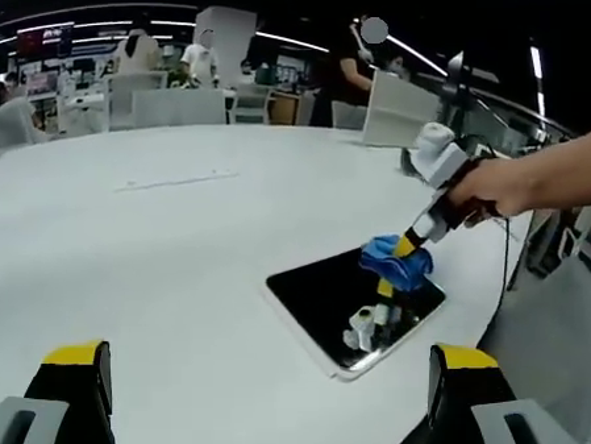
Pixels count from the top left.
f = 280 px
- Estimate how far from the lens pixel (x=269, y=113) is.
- 374.3 cm
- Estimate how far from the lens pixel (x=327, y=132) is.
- 152.0 cm
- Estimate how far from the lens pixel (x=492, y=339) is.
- 30.9 cm
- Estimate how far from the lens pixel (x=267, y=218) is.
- 51.3 cm
